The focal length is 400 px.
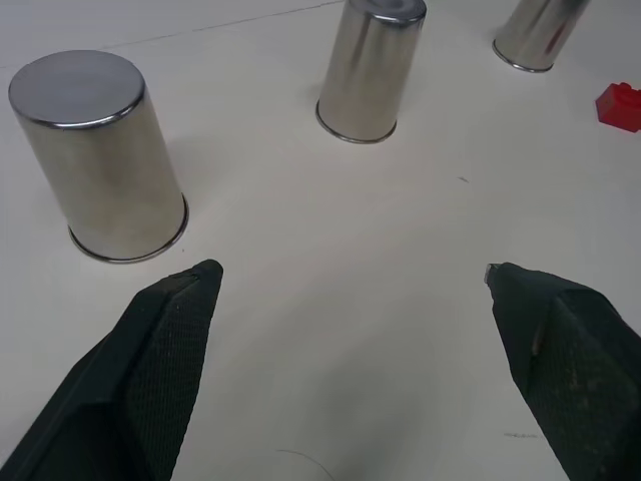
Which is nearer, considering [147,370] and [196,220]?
[147,370]

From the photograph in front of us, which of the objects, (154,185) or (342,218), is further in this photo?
(342,218)

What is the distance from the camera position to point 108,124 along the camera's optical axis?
0.14m

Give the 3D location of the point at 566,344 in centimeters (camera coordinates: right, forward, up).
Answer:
(4.3, 6.8, -1.8)

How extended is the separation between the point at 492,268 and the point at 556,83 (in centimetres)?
33.7

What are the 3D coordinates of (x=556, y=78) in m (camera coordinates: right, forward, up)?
(0.214, 0.355, 0.149)

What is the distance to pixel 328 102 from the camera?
0.859 feet

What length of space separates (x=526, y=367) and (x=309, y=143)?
207mm

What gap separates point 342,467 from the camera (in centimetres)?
14.8

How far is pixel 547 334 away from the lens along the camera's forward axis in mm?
73

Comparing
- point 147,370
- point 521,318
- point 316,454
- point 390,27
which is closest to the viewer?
point 147,370

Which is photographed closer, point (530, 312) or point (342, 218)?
point (530, 312)

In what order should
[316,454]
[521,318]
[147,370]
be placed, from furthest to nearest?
[316,454] > [521,318] > [147,370]

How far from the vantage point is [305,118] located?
0.27m

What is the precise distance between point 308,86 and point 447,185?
124mm

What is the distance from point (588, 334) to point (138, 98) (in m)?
0.16

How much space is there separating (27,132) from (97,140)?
25 mm

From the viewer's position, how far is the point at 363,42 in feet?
0.72

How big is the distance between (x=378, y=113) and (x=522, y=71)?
7.46 inches

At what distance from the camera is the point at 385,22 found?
210mm

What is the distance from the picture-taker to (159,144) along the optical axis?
0.563ft

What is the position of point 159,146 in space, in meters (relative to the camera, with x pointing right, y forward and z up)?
(-0.070, 0.172, 0.042)

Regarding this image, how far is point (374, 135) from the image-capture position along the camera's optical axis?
0.876ft
